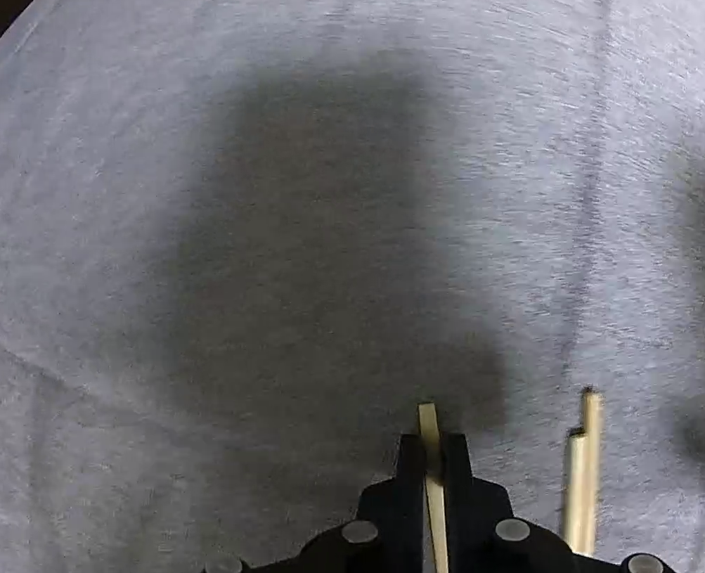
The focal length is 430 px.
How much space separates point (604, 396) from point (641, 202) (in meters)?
0.09

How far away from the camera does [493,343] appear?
155mm

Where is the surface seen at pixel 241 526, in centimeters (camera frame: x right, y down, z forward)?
(-4.9, 9.5, 15.3)

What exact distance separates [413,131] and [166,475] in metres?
0.18

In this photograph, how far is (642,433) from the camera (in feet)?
0.46

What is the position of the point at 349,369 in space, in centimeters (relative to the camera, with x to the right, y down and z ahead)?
(-0.1, 3.1, 15.9)

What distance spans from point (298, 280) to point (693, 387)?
176 mm

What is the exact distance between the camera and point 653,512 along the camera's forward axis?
0.13m

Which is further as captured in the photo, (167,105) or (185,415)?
(167,105)

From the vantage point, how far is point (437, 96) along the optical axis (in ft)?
0.58

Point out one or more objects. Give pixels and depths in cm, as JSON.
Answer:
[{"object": "grey cloth", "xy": [356, 136], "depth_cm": 17.6}]

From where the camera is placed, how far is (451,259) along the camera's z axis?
16.2cm

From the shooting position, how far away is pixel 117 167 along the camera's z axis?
18.7cm

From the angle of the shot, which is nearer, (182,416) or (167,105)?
(182,416)

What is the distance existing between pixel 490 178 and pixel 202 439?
158 mm

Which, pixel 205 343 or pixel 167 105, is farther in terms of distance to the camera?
pixel 167 105

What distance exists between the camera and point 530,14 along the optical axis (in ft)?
0.60

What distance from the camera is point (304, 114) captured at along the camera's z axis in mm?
180
